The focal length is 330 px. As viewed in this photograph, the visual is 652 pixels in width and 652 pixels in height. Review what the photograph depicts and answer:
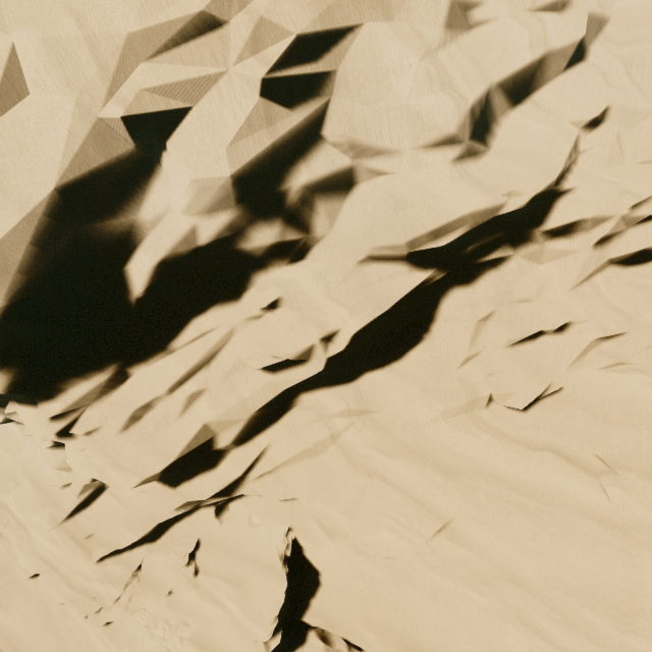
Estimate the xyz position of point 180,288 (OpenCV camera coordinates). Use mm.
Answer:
(-3060, -784, 6871)

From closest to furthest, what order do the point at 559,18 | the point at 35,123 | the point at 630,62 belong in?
the point at 35,123 < the point at 559,18 < the point at 630,62

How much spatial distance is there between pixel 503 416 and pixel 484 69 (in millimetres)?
8155

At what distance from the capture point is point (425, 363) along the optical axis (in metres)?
8.64

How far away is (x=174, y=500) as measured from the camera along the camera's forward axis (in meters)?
9.18

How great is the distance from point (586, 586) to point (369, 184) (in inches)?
396

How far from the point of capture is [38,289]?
5.54 metres

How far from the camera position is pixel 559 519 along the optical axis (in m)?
8.10

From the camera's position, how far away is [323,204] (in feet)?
20.6

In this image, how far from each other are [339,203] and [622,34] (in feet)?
23.9

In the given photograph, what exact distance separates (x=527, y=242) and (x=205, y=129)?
7.01 m

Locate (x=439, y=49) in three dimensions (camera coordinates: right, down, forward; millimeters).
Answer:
(1964, -4782, 5637)

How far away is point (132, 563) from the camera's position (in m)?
10.9

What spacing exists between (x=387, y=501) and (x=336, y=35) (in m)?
9.80

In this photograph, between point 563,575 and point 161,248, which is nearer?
point 161,248

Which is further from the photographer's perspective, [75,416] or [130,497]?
[130,497]

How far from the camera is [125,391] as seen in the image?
7574 millimetres

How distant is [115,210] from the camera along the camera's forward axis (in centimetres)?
554

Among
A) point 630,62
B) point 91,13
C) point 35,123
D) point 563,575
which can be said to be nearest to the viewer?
point 91,13

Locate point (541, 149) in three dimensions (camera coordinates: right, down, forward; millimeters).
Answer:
(4255, -3490, 6438)

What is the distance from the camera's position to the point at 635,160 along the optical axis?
7.11 m

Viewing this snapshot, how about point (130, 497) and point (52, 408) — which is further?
point (130, 497)

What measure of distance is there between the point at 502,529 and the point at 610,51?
11142 millimetres
